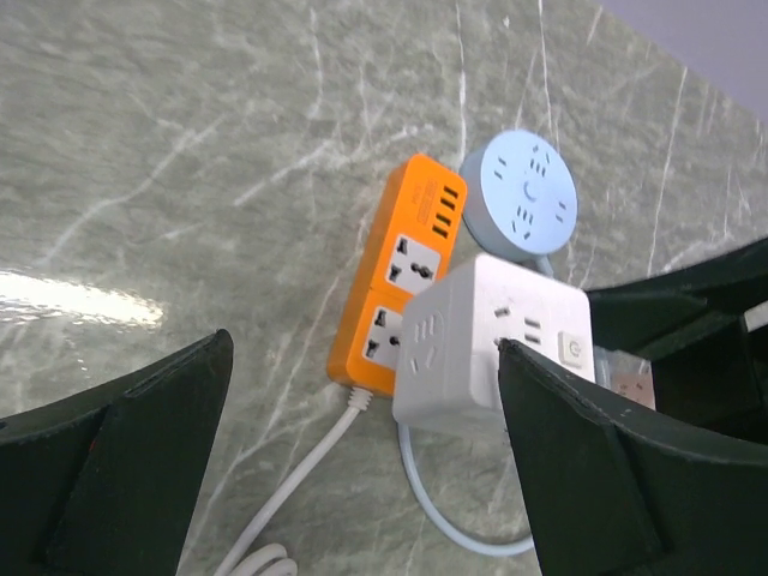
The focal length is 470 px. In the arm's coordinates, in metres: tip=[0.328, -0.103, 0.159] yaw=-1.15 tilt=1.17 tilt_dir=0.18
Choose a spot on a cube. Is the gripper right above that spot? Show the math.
Cube: pixel (485, 348)
Spot straight below the gripper: (252, 368)
Gap right in the picture ≈ 0.042 m
Gap up in the picture ≈ 0.001 m
Picture right, in the arm's axes = (cos(yaw), sin(yaw)) = (cos(-1.15), sin(-1.15)) = (0.408, -0.913)
Picture up, in the arm's axes = (-sin(yaw), cos(yaw)) = (0.913, 0.408)
Move = gap right × picture right + gap up × picture up = 0.042 × (0.408, -0.913) + 0.001 × (0.913, 0.408) = (0.018, -0.038) m
Target = tip + move = (0.328, -0.103) + (0.018, -0.038) = (0.346, -0.141) m
Distance to move = √(0.018² + (-0.038)²) = 0.042 m
Lined up (within 0.02 m)? 0.042 ≥ 0.02, so no
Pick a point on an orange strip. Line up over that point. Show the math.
Orange strip: pixel (402, 281)
Spot straight below the gripper: (252, 368)
Gap right in the picture ≈ 0.081 m
Gap up in the picture ≈ 0.056 m
Picture right, in the arm's axes = (cos(yaw), sin(yaw)) = (cos(-1.15), sin(-1.15)) = (0.408, -0.913)
Picture up, in the arm's axes = (-sin(yaw), cos(yaw)) = (0.913, 0.408)
Move = gap right × picture right + gap up × picture up = 0.081 × (0.408, -0.913) + 0.056 × (0.913, 0.408) = (0.084, -0.051) m
Target = tip + move = (0.328, -0.103) + (0.084, -0.051) = (0.412, -0.154) m
Distance to move = √(0.084² + (-0.051)²) = 0.098 m
Already lined up (within 0.02 m)? 0.098 ≥ 0.02, so no
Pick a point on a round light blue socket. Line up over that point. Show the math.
Round light blue socket: pixel (521, 192)
Spot straight below the gripper: (252, 368)
Gap right in the picture ≈ 0.181 m
Gap up in the picture ≈ 0.136 m
Picture right, in the arm's axes = (cos(yaw), sin(yaw)) = (cos(-1.15), sin(-1.15)) = (0.408, -0.913)
Picture up, in the arm's axes = (-sin(yaw), cos(yaw)) = (0.913, 0.408)
Move = gap right × picture right + gap up × picture up = 0.181 × (0.408, -0.913) + 0.136 × (0.913, 0.408) = (0.198, -0.110) m
Target = tip + move = (0.328, -0.103) + (0.198, -0.110) = (0.526, -0.213) m
Distance to move = √(0.198² + (-0.110)²) = 0.227 m
Already lined up (within 0.02 m)? 0.227 ≥ 0.02, so no
